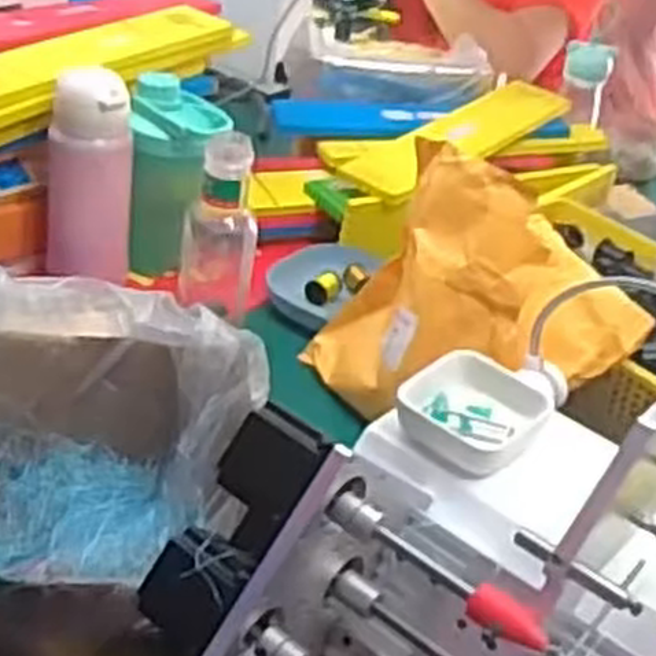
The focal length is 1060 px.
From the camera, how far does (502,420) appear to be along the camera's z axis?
2.301ft

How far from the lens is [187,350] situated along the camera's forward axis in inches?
29.26

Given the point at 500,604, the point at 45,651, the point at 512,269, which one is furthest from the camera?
the point at 512,269

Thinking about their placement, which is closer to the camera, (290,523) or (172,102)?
(290,523)

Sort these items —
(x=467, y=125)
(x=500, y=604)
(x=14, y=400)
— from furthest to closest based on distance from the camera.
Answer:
1. (x=467, y=125)
2. (x=14, y=400)
3. (x=500, y=604)

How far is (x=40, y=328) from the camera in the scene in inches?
28.79

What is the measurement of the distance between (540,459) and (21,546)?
0.350 m

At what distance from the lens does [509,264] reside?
0.825 meters

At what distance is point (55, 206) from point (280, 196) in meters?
0.250

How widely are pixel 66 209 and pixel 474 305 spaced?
41.3 centimetres

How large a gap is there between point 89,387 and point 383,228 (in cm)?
45.6

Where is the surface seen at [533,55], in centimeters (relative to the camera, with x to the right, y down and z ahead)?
(29.8, -39.7, 160.4)

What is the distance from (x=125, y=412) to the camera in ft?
2.504

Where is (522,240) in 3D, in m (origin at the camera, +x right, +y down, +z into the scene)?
(0.146, -0.065, 0.818)

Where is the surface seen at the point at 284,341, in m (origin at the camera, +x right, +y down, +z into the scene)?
(-0.042, 0.013, 1.022)

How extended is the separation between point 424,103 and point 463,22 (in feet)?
1.320

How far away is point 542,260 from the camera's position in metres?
0.825

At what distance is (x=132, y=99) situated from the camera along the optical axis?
1.001 metres

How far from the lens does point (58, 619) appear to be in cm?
65.0

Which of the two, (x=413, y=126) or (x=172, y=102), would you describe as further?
(x=413, y=126)

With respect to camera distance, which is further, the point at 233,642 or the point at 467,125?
the point at 467,125

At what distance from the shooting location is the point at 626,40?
6.073ft

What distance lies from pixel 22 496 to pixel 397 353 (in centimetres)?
32.0
